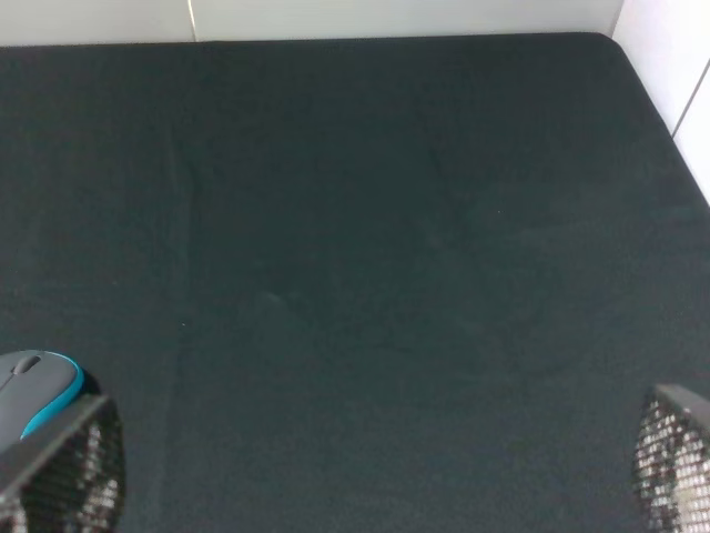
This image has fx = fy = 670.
**Work out how far the mouse at (33, 389) is from the camera's viewpoint. Measure in inches. Digits only.**
14.8

**If you measured straight from point (586, 471) to the mouse at (33, 389) with a ruler, what would you get (inches)? Digits only.**
12.3

**what is distance of point (281, 382) to the camera
Measure in inches. Digits only.**
16.5

**How far is point (507, 333) to point (281, 382) (inches)? Digits only.**
6.0

**Point (222, 413) — depth (inches)? Digits only.**
15.9

**Distance of point (586, 471) from the lens (inches)? Digits only.**
15.3

**Estimate the camera's range to point (507, 333). Measure in inches. Digits only.**
17.6

